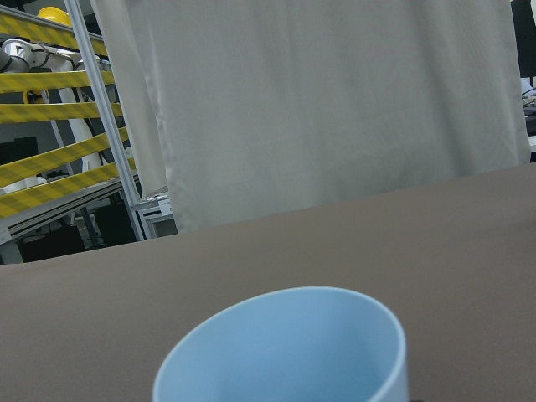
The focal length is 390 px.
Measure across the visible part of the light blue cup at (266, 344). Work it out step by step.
Physical size ≈ 8.8 cm
Edge pixels: (177, 344), (404, 344)
Size in the image = 404 - 177 = 227 px
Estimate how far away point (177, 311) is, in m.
0.359
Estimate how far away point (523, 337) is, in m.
0.219
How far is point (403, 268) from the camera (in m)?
0.336
